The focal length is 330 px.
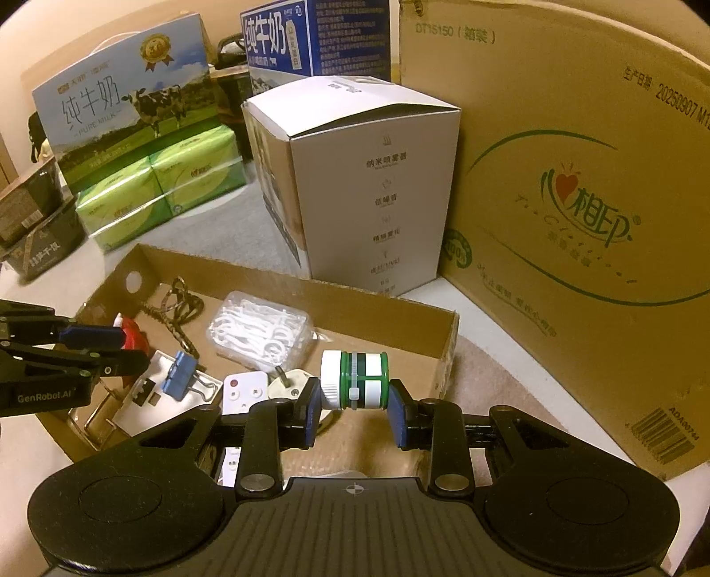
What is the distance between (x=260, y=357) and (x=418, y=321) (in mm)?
128

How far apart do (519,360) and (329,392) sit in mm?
215

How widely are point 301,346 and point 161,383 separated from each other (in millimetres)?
142

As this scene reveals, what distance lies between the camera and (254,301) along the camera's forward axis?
0.28m

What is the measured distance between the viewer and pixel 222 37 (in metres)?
1.05

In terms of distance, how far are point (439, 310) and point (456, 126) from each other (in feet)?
0.46

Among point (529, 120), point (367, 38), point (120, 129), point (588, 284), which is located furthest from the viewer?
point (120, 129)

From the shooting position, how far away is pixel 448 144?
22.2cm

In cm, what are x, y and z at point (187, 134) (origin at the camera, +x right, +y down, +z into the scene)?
(-26.3, -26.9, 41.8)

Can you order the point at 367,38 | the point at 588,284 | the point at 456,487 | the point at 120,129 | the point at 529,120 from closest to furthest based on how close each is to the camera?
1. the point at 456,487
2. the point at 529,120
3. the point at 588,284
4. the point at 367,38
5. the point at 120,129

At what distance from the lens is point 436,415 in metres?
0.09

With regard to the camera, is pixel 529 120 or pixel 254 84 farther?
pixel 254 84

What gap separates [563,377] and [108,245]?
1.958 feet

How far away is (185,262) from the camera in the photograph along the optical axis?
0.30 m

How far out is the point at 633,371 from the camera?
0.17 metres

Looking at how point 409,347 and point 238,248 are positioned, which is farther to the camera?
point 238,248

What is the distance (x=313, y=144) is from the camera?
177mm

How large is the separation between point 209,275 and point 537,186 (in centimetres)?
29.1

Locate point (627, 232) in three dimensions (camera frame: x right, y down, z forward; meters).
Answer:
(0.161, -0.044, 0.144)

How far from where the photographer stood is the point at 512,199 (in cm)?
21.6

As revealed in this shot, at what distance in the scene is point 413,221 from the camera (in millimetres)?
264

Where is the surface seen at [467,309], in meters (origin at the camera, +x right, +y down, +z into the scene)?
(0.111, 0.002, 0.315)
